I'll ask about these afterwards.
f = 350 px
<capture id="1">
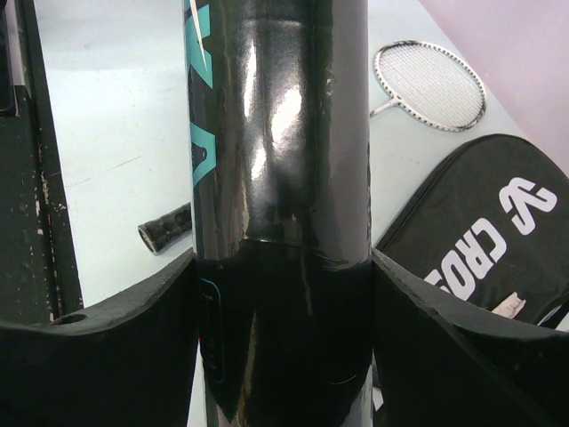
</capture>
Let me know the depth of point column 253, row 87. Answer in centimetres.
9.8
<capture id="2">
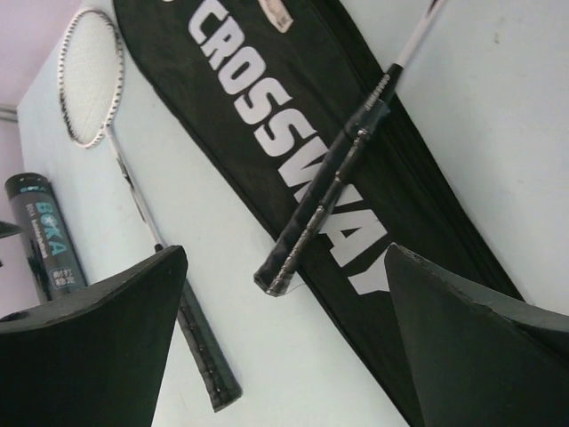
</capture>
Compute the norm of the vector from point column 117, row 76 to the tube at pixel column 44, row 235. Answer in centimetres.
28.7
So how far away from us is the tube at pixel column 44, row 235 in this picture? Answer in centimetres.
56.4
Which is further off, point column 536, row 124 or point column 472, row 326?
point column 536, row 124
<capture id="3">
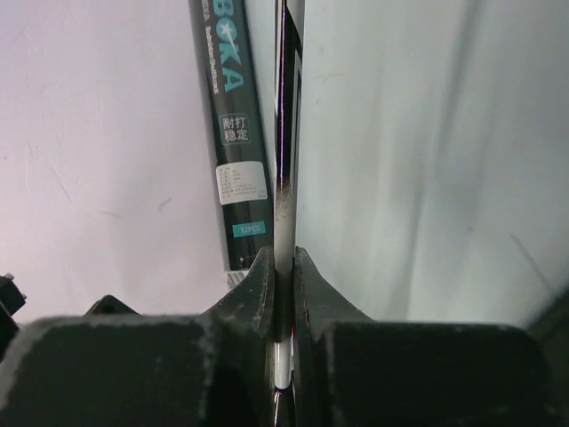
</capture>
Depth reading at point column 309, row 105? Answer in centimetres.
29.3
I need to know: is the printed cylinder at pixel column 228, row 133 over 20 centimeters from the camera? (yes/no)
Yes
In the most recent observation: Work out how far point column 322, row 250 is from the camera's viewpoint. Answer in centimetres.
30.4
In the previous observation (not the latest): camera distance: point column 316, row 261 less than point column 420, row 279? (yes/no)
No
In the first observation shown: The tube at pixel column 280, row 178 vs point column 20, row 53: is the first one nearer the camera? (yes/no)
Yes
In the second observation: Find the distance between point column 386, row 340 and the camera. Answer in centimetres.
25.8
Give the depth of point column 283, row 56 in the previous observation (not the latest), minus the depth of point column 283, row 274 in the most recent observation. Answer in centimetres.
20.2
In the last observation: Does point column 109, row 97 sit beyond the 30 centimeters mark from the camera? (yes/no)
Yes
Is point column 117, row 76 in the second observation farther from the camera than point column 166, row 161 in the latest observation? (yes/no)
No
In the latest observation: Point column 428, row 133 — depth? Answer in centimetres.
17.3
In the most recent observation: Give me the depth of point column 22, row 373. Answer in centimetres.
3.2
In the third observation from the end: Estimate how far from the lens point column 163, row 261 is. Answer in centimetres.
32.0
